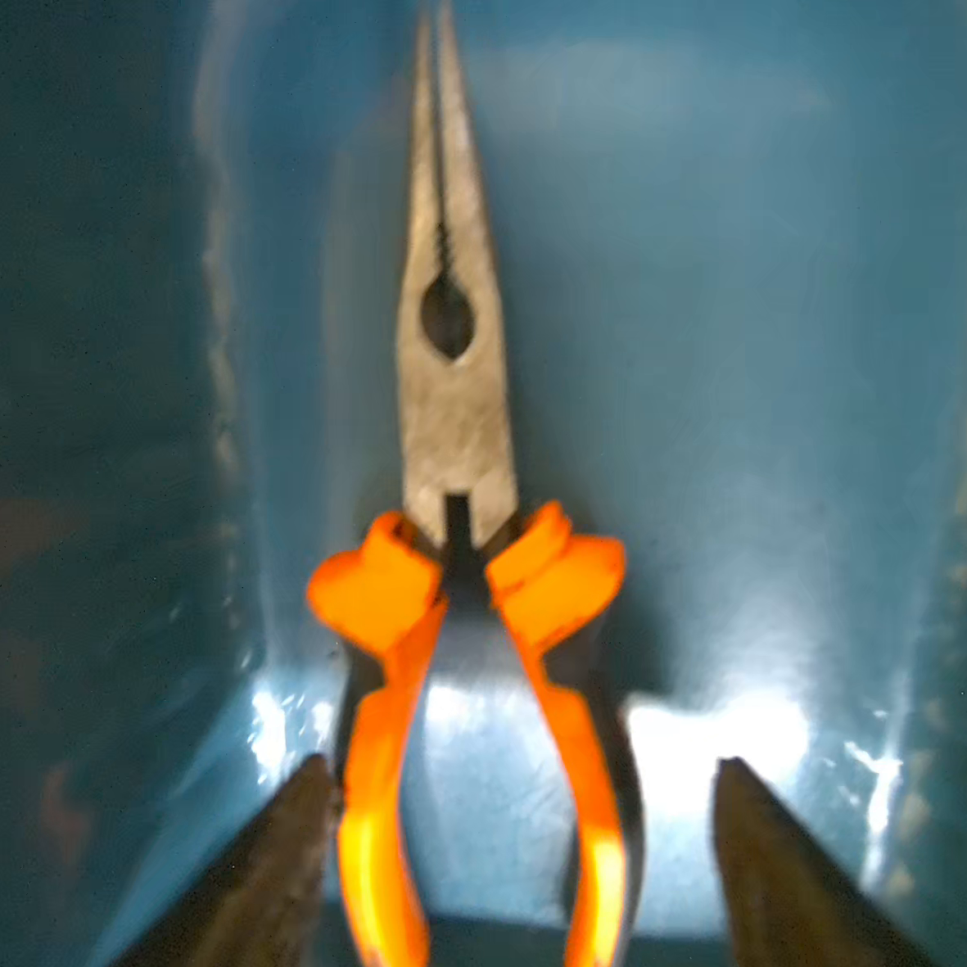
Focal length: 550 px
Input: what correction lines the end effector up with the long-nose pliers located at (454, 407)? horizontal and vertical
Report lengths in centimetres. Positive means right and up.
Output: (-1.1, +5.2)
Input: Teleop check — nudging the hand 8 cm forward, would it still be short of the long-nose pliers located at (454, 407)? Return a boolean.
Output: False
